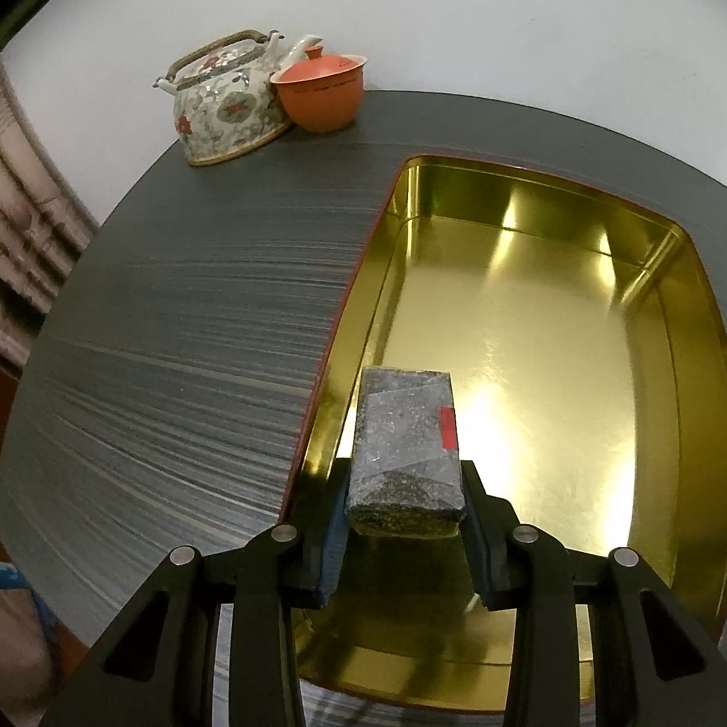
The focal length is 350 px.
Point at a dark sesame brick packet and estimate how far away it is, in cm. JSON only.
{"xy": [406, 447], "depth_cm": 10.4}
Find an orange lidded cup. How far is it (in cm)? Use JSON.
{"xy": [320, 91], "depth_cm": 21.1}
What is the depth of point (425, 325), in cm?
16.8
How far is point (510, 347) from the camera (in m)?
0.16
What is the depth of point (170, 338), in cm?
17.6
